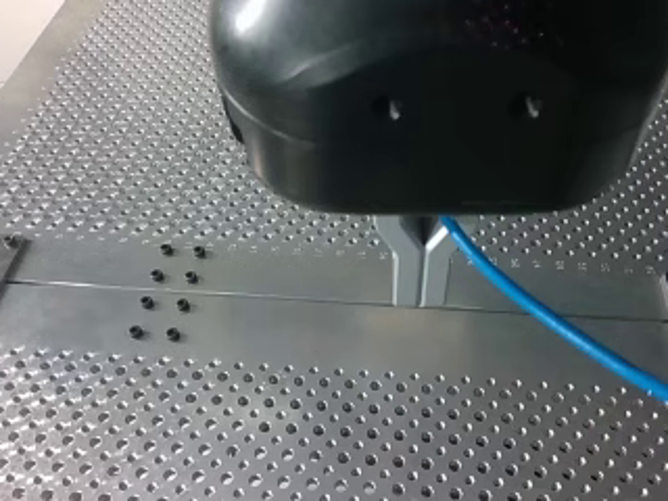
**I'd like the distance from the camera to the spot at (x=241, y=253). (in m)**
0.584 m

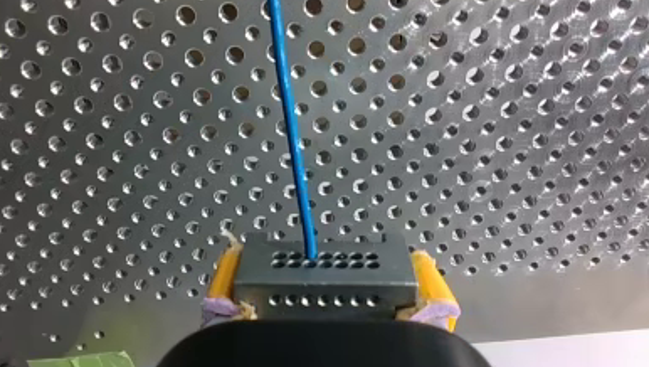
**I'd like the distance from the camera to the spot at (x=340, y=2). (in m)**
0.237 m

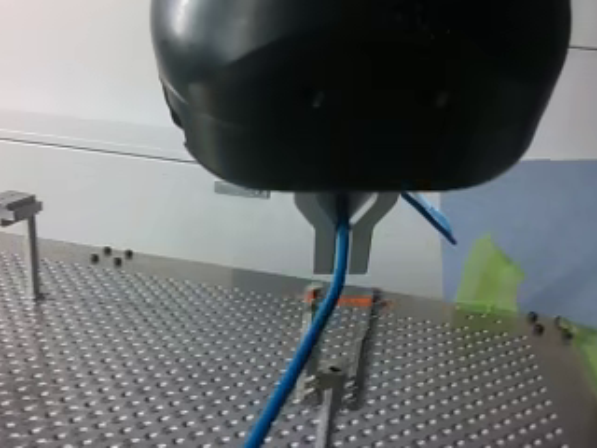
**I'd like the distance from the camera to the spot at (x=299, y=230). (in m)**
1.145 m

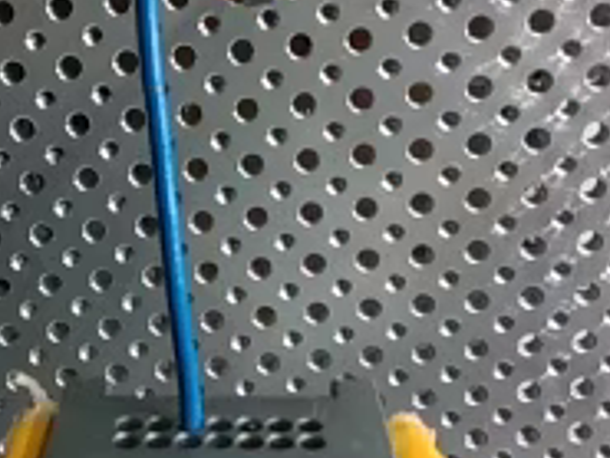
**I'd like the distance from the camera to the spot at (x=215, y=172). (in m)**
0.355 m

